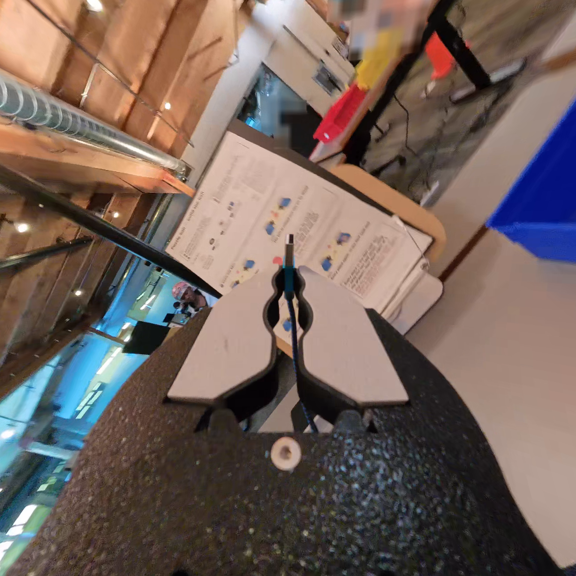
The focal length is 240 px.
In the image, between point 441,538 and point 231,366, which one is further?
point 231,366

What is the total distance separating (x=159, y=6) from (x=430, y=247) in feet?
15.397

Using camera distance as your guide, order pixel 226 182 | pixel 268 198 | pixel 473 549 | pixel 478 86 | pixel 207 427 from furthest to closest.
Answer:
pixel 478 86 > pixel 226 182 > pixel 268 198 > pixel 207 427 > pixel 473 549

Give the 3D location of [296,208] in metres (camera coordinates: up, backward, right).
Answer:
(0.144, -0.438, 0.015)

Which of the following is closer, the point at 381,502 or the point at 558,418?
the point at 381,502

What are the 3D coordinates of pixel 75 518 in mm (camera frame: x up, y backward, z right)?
(-41, -43, -38)

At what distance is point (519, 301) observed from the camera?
0.341m

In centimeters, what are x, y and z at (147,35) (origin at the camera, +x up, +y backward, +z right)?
(321.7, -308.3, -179.3)

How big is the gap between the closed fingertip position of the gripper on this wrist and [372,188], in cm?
33.8

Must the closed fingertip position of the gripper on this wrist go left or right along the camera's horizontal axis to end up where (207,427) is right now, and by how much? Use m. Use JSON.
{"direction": "left", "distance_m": 0.019}

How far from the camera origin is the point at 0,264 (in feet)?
9.211

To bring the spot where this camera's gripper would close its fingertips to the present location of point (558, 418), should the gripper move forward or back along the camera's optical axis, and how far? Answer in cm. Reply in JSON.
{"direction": "forward", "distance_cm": 11.4}

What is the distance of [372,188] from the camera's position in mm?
407

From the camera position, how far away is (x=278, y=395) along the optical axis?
6.762 feet

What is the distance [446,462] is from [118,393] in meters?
0.080

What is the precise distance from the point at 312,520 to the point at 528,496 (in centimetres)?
36.4

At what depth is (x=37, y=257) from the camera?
3324mm

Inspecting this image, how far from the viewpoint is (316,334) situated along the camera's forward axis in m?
0.082

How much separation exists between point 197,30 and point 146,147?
89.79 inches

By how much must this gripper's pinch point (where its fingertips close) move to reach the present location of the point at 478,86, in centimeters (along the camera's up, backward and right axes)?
(152.2, -169.8, 145.3)

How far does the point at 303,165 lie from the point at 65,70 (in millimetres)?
4160

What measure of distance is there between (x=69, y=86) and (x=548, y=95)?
176.86 inches

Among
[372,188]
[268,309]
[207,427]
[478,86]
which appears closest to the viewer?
[207,427]

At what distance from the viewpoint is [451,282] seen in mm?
446

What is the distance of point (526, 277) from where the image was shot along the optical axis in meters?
0.347

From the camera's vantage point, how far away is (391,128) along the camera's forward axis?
305.0 cm

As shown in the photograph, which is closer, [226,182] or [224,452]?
[224,452]
